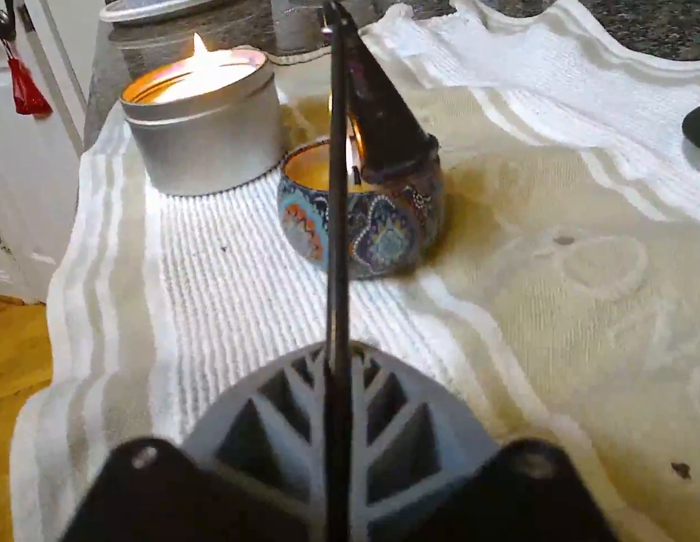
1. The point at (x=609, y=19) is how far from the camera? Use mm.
about 404 millimetres
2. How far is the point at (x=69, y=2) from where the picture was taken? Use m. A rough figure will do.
about 0.94 metres
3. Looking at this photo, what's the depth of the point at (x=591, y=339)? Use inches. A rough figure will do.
about 6 inches
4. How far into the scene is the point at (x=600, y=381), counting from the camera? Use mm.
about 148 millimetres
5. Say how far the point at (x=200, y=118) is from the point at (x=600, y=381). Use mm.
about 196 millimetres
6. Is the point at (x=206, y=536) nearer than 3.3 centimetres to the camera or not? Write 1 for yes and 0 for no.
0
